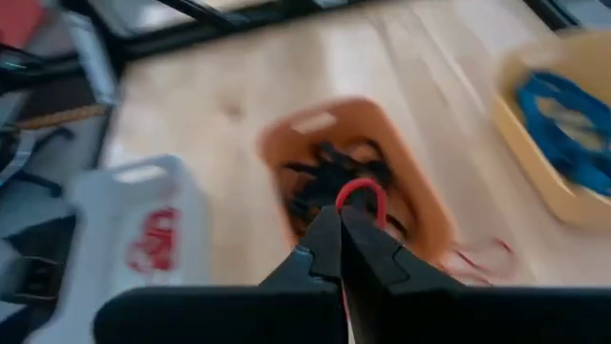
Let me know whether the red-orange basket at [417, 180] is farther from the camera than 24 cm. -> Yes
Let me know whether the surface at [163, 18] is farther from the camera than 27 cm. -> Yes
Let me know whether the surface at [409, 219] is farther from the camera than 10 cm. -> Yes
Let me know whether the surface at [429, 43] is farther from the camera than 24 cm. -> Yes
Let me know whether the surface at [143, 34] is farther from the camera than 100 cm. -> No
